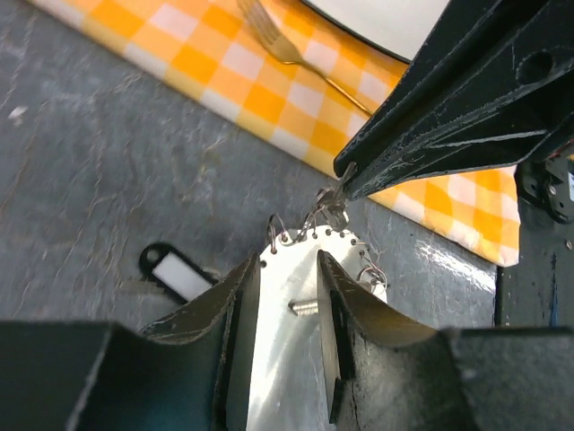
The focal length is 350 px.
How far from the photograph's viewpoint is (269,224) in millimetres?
218

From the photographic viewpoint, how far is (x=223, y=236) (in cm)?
21.2

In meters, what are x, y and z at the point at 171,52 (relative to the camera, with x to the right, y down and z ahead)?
(-0.078, -0.106, 0.226)

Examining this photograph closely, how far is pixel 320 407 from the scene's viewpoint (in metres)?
0.202

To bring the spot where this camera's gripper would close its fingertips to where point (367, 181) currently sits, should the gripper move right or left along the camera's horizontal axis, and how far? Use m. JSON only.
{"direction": "right", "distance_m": 0.033}

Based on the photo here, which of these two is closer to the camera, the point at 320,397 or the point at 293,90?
the point at 320,397

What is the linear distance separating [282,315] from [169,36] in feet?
0.635

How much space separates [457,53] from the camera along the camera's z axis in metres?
0.116

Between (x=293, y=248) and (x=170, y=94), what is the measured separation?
0.432ft

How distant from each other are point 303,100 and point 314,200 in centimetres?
7.8

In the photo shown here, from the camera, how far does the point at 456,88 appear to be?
117 millimetres

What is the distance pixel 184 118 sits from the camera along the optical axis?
226 millimetres

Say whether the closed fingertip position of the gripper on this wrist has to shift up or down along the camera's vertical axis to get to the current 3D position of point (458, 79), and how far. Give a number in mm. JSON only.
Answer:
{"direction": "up", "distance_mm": 65}

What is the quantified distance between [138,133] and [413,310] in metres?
0.216

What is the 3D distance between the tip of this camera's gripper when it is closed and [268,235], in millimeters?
69

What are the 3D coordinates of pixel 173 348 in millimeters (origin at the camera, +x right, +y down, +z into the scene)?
(-15, 16, 43)

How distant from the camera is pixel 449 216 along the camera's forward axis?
0.907 ft

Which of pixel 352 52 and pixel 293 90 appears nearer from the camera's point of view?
pixel 293 90

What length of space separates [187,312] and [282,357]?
12.7 cm

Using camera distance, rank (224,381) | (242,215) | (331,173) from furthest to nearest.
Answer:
(331,173) → (242,215) → (224,381)

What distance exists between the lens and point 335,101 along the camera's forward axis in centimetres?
27.6

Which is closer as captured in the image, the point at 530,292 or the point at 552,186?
the point at 530,292

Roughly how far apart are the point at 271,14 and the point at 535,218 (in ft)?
1.001

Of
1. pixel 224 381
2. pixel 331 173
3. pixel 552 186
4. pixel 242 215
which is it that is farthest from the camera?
pixel 552 186

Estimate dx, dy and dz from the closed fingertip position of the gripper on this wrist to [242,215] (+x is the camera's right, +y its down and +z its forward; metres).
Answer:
(-0.029, -0.020, 0.071)

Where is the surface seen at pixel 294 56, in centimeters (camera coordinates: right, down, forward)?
(0.2, -12.6, 27.5)

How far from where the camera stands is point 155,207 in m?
0.201
